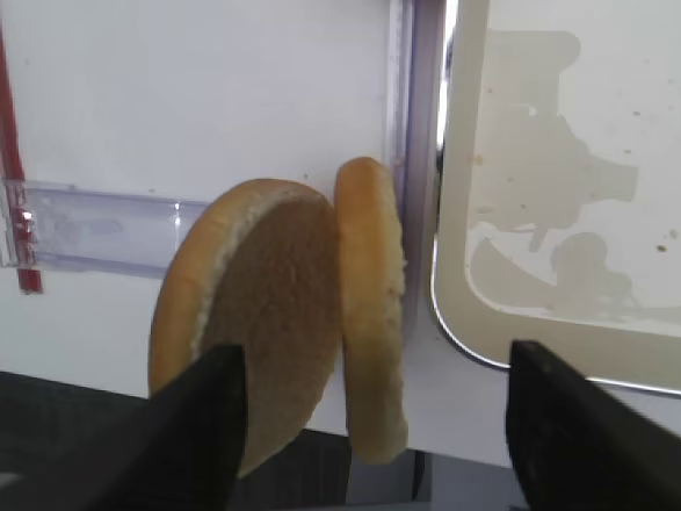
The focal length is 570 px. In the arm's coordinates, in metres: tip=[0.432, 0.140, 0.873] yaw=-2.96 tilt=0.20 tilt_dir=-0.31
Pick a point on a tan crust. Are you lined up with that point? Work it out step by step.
Tan crust: at (372, 261)
Going straight down, the gripper lands at: (385, 359)
Gap right in the picture ≈ -0.004 m
Gap up in the picture ≈ 0.021 m
Picture right, in the arm's axes = (cos(yaw), sin(yaw)) = (cos(-2.96), sin(-2.96)) = (-0.984, -0.181)
Picture up, in the arm's axes = (-sin(yaw), cos(yaw)) = (0.181, -0.984)
Move = gap right · picture right + gap up · picture up = -0.004 · (-0.984, -0.181) + 0.021 · (0.181, -0.984) = (0.008, -0.020) m
Target = tip + move = (0.432, 0.140) + (0.008, -0.020) = (0.440, 0.120) m
Length of the move = √(0.008² + (-0.020)²) = 0.022 m
Lined up (within 0.02 m)? 0.022 ≥ 0.02, so no
